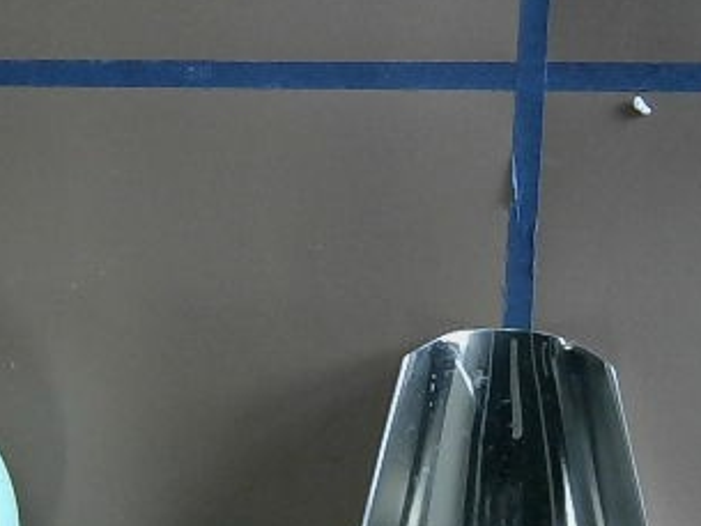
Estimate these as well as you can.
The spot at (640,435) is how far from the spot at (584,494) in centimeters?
3.7 cm

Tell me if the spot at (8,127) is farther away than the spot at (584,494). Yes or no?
Yes

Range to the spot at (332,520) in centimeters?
37.1 cm

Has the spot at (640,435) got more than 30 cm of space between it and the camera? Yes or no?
Yes

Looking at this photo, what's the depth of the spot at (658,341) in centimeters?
36.3 cm

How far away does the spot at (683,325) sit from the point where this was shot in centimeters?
36.2 cm

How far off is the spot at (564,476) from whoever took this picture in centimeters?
34.0 cm

